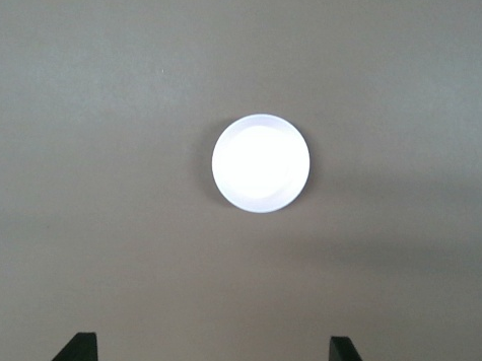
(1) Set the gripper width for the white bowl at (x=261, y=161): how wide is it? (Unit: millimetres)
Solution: Around 126 millimetres across.
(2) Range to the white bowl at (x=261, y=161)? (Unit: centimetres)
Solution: About 52.1 centimetres from the camera.
